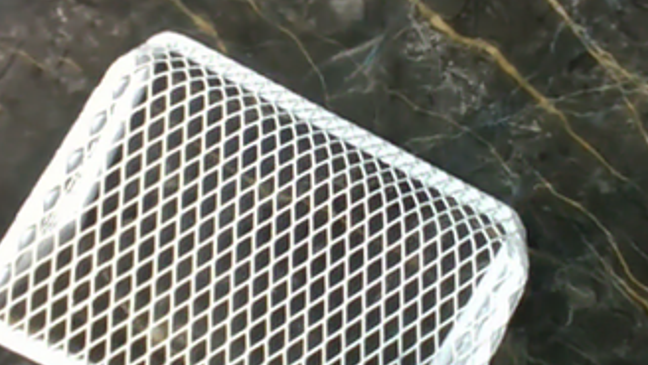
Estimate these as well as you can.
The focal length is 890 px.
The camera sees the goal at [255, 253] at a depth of 9.7 inches.
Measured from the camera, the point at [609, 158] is 9.1 inches away.
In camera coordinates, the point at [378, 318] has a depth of 9.8 inches.
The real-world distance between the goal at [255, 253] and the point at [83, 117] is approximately 2.3 inches.
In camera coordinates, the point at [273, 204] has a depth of 9.6 inches.
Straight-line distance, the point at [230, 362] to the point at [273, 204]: 1.9 inches.
